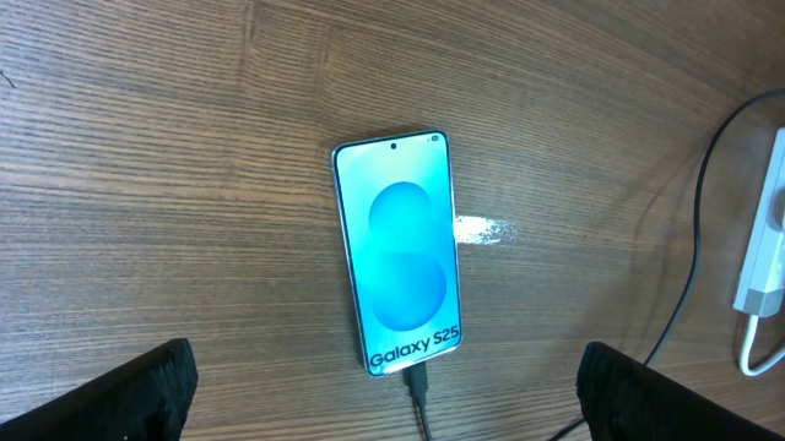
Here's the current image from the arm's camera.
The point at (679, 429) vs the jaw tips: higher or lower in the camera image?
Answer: lower
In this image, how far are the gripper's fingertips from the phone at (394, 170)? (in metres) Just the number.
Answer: 0.140
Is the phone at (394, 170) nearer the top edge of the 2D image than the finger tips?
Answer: yes
